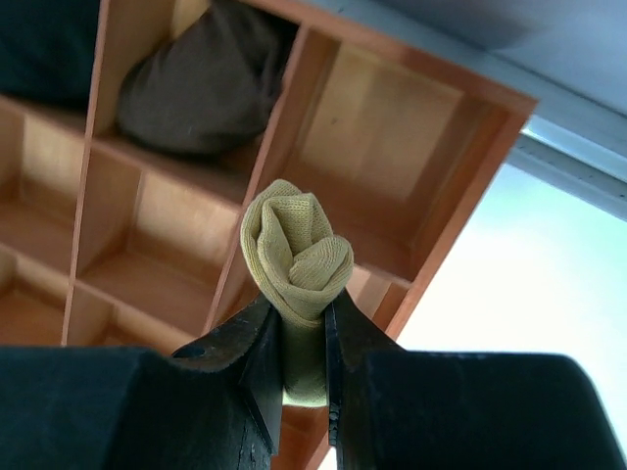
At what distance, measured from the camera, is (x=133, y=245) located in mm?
253

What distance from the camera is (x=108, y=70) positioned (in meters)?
0.172

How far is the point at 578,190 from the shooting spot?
0.619 ft

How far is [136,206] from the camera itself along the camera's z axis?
242mm

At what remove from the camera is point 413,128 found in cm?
19.1

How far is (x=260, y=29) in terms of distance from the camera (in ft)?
0.491

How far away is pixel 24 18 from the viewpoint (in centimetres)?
16.4

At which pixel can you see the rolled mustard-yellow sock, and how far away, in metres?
(294, 257), 0.125 metres

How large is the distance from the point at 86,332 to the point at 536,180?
285 mm

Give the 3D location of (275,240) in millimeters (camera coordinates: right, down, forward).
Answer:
(-14, 2, 120)

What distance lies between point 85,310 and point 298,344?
18.9 cm

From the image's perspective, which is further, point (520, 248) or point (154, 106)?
point (520, 248)

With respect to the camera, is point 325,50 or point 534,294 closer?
point 325,50

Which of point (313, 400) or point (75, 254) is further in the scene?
point (75, 254)

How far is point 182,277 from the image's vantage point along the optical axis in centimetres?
25.0

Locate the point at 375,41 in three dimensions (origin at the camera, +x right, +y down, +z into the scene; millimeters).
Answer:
(20, -70, 139)

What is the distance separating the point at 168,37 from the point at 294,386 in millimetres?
182

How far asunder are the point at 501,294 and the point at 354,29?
0.516 feet
